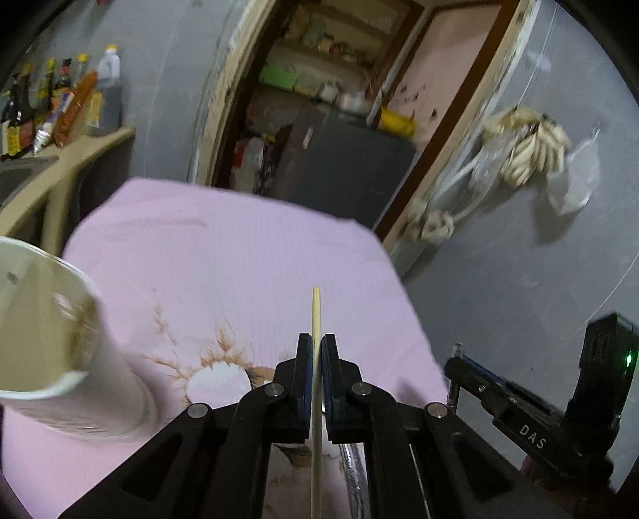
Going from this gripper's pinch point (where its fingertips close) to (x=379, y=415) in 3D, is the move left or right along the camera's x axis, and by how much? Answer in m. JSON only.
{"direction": "right", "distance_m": 0.020}

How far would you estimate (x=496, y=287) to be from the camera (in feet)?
1.916

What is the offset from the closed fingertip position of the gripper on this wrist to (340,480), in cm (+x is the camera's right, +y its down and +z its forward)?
(2.0, 12.7, 1.7)

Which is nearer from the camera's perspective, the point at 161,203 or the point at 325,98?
the point at 161,203

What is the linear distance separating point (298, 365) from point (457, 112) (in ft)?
3.028

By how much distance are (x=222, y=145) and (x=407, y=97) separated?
122.3cm

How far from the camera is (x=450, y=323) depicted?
28.84 inches

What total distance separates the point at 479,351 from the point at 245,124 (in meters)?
1.779

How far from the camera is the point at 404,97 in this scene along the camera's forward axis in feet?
3.837

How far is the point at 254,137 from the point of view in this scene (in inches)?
56.94

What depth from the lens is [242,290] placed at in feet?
0.816

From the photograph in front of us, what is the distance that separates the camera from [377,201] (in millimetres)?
1199

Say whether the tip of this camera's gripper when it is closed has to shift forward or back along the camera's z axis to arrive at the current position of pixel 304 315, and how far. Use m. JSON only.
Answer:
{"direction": "forward", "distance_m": 0.131}

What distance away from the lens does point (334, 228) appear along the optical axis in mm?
409

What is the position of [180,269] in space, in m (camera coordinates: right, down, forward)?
(-0.140, -0.009, 0.228)

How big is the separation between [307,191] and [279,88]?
1.018 m

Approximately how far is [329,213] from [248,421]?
3.974 ft

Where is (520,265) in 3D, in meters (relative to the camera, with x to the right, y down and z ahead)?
(0.573, -0.036, 0.510)

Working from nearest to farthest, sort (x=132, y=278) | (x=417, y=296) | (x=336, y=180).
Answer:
(x=132, y=278) → (x=417, y=296) → (x=336, y=180)

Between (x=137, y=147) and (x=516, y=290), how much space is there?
3.729 feet

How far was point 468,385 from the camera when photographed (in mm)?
140

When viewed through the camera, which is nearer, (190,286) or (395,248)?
(190,286)

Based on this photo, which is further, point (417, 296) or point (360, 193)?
point (360, 193)

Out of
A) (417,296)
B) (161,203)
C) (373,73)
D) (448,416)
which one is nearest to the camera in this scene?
(448,416)

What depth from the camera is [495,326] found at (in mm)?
565

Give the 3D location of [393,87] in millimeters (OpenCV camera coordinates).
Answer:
(552, -1353, 1285)

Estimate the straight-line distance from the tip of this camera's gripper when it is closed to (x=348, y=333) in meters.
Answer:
0.147
